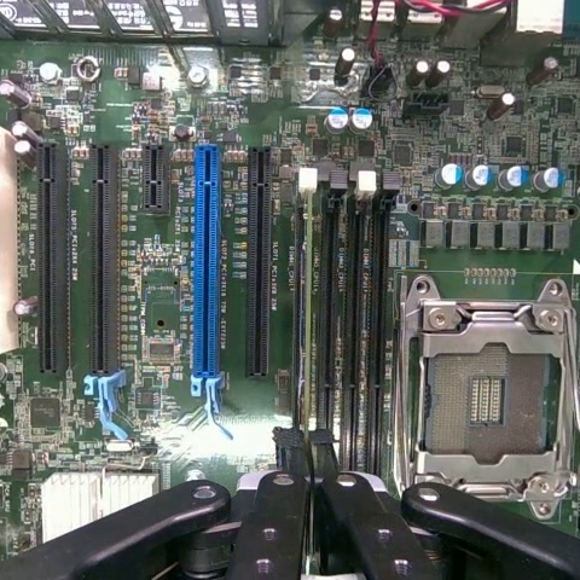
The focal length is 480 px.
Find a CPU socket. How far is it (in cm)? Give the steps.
Pixel: (488, 425)
Opposite edges: (395, 395), (578, 400)
Size in pixels = √((578 − 395)² + (400 − 395)²) = 183 px
Real size ≈ 7.7 cm
Depth = focal length × real size ÷ size in pixels = 480 × 7.7 ÷ 183 = 20.2 cm
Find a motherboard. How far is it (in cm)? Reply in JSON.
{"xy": [193, 250], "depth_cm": 19.3}
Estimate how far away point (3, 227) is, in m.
0.181
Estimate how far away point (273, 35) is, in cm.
18.2
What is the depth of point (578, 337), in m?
0.199
